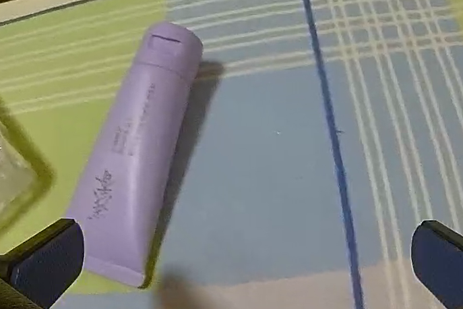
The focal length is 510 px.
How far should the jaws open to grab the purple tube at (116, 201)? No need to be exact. 34 millimeters.
